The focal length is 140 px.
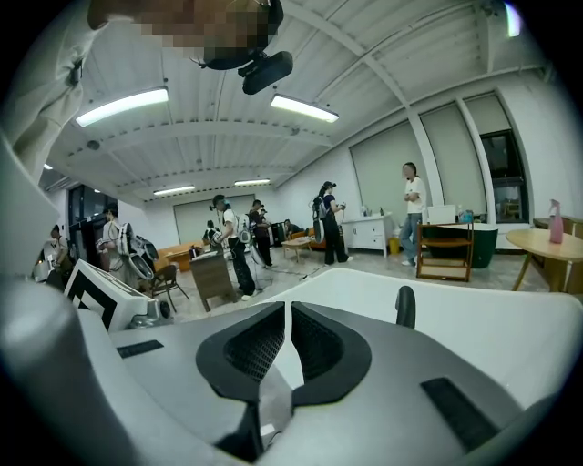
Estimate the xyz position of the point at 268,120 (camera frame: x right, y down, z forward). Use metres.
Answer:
(-0.398, -1.965, 2.019)

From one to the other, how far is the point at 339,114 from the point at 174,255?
573.2 centimetres

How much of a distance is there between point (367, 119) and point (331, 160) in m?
1.431

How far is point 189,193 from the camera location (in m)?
4.146

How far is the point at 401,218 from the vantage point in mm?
2308

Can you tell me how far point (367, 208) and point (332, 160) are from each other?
5.310ft

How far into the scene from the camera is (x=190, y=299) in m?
1.902

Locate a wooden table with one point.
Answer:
(547, 238)

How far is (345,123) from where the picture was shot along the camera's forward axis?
233.6cm

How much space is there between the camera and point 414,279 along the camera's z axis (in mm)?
1279

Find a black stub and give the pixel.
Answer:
(405, 307)

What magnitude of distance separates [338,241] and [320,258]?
0.714 metres

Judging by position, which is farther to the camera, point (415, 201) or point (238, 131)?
point (238, 131)

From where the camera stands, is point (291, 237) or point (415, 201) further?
point (291, 237)

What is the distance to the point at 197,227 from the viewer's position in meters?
4.391

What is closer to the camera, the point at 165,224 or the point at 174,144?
the point at 174,144

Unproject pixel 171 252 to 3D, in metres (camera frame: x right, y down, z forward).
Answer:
(-4.047, 0.689, 3.808)

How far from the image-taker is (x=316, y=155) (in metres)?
3.482

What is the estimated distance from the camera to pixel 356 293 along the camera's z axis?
0.806 meters
